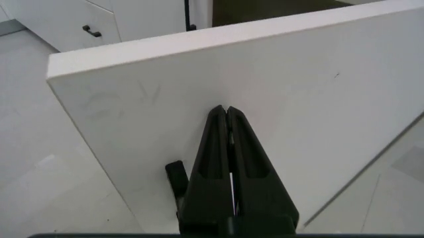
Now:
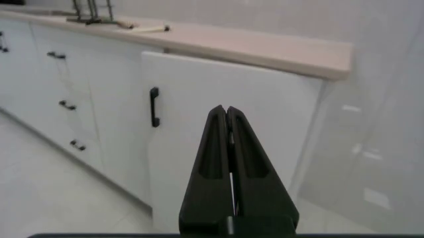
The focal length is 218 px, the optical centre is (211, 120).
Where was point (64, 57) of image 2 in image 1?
out of view
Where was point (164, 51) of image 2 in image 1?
out of view
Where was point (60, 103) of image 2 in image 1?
[84, 28]
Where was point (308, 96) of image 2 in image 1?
out of view
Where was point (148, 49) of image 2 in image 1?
out of view
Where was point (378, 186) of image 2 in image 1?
out of view
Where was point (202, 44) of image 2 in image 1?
out of view
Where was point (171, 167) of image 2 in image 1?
hidden
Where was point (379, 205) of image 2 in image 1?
out of view
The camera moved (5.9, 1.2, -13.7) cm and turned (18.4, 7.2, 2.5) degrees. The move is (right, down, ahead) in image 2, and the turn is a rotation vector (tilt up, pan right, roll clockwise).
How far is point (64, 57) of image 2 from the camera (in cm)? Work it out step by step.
Same point in image 1: out of view, so can't triangulate
Depth by eye ≈ 94.7 cm
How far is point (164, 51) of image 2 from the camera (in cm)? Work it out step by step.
Same point in image 1: out of view, so can't triangulate
Depth by eye ≈ 59.8 cm
